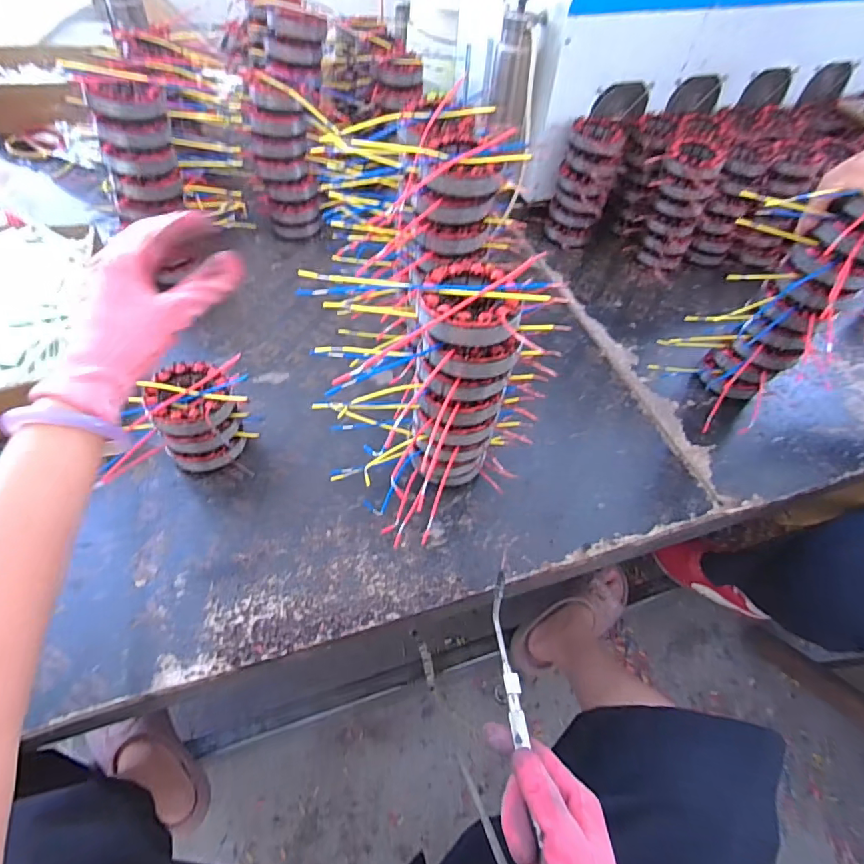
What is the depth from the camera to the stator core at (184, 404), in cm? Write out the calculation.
Edge pixels: (144, 403), (234, 403)
True span parallel to the image plane ≈ 9.7 cm
Span in pixels = 234 - 144 = 90 px
Focal length ≈ 510 px
Distance = focal length * true span / span in pixels = 510 * 9.7 / 90 = 55.0 cm
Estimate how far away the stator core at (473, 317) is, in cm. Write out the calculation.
Edge pixels: (417, 304), (521, 304)
True span parallel to the image plane ≈ 8.6 cm
Span in pixels = 521 - 417 = 104 px
Distance = focal length * true span / span in pixels = 510 * 8.6 / 104 = 42.2 cm
